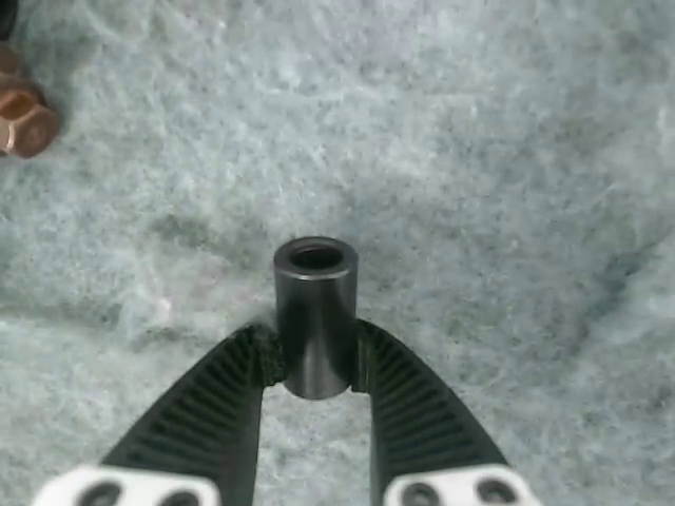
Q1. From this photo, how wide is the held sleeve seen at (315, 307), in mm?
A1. I'd say 18 mm.

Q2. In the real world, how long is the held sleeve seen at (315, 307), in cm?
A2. 4.0 cm.

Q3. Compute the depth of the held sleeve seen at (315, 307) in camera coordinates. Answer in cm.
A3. About 10.4 cm.

